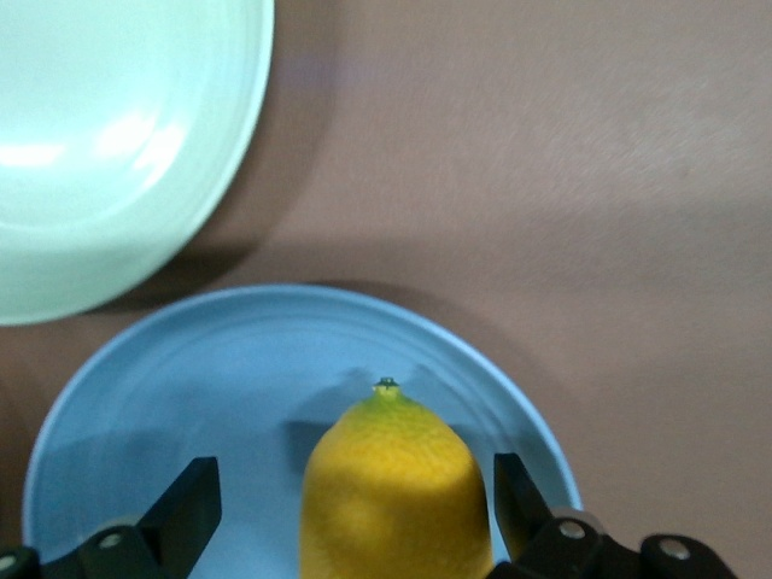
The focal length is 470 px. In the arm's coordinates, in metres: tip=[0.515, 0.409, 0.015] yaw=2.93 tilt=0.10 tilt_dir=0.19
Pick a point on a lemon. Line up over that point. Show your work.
Lemon: pixel (393, 493)
Where the gripper would land: (358, 461)
Offset right in the picture ≈ 0.016 m
Offset up in the picture ≈ 0.012 m, after correcting for the viewing angle (in raw pixels, the point is below the landing spot)
Picture right, in the arm's axes = (cos(yaw), sin(yaw)) = (cos(2.93), sin(2.93)) = (-0.978, 0.210)
Picture up, in the arm's axes = (-sin(yaw), cos(yaw)) = (-0.210, -0.978)
Move = offset right × picture right + offset up × picture up = 0.016 × (-0.978, 0.210) + 0.012 × (-0.210, -0.978) = (-0.018, -0.008) m
Target = tip + move = (0.515, 0.409) + (-0.018, -0.008) = (0.497, 0.401) m
Distance to move = √((-0.018)² + (-0.008)²) = 0.01970 m
Already lined up (within 0.02 m)? 0.01970 < 0.02, so yes
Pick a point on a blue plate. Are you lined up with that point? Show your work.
Blue plate: pixel (182, 398)
Where the gripper would land: (358, 461)
Offset right in the picture ≈ -0.065 m
Offset up in the picture ≈ 0.019 m
Picture right, in the arm's axes = (cos(yaw), sin(yaw)) = (cos(2.93), sin(2.93)) = (-0.978, 0.210)
Picture up, in the arm's axes = (-sin(yaw), cos(yaw)) = (-0.210, -0.978)
Move = offset right × picture right + offset up × picture up = -0.065 × (-0.978, 0.210) + 0.019 × (-0.210, -0.978) = (0.060, -0.032) m
Target = tip + move = (0.515, 0.409) + (0.060, -0.032) = (0.575, 0.377) m
Distance to move = √(0.060² + (-0.032)²) = 0.068 m
Lined up (within 0.02 m)? 0.068 ≥ 0.02, so no
